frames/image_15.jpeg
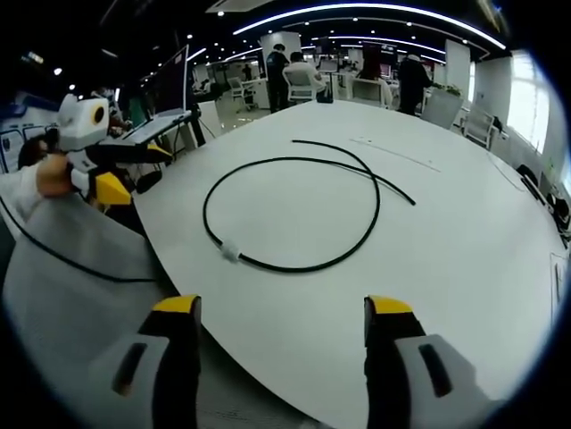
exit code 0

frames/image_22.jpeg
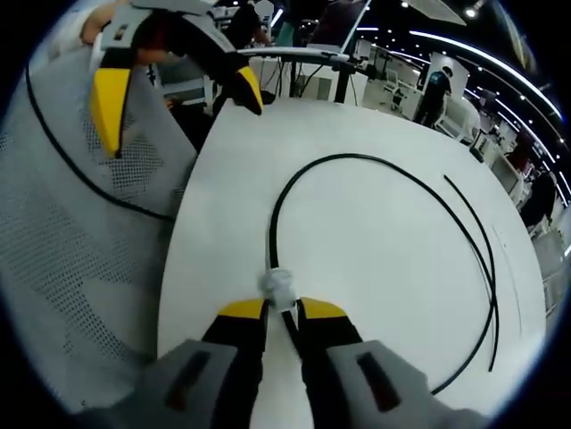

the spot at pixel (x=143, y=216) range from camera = 159mm
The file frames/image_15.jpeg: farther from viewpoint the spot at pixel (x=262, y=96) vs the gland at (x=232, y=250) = the spot at pixel (x=262, y=96)
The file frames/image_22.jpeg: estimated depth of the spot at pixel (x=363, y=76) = 1359mm
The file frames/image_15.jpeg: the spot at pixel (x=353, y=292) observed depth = 208mm
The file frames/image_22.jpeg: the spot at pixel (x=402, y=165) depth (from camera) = 280mm
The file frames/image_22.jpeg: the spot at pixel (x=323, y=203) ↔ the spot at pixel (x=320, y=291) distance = 98mm
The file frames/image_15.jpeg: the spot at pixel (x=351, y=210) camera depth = 309mm
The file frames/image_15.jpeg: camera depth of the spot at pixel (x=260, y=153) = 500mm
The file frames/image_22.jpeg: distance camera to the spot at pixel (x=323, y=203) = 203mm
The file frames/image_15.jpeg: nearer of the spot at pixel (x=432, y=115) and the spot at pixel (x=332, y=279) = the spot at pixel (x=332, y=279)
